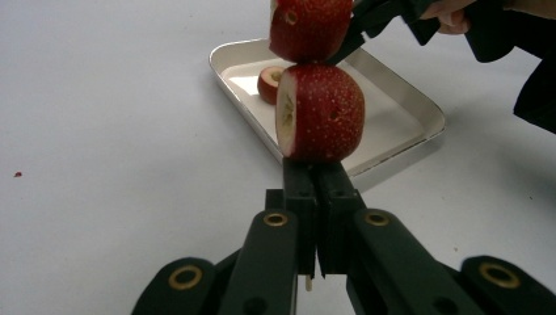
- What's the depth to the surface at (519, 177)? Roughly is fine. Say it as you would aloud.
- twenty-two centimetres
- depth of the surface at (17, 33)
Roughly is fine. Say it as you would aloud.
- twenty-two centimetres
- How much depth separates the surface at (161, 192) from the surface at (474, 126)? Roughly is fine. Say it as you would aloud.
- ten centimetres
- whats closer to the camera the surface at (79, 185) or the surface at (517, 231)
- the surface at (79, 185)
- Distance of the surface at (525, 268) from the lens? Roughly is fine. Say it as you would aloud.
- sixteen centimetres
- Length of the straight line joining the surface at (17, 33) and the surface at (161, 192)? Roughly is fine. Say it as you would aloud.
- nineteen centimetres
